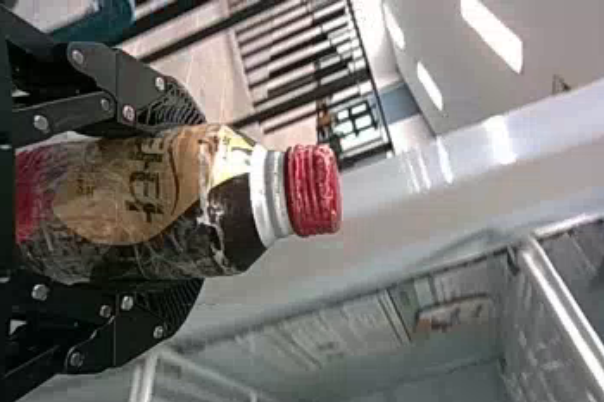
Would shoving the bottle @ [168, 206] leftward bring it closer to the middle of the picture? no
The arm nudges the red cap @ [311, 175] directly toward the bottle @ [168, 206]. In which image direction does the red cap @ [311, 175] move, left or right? left
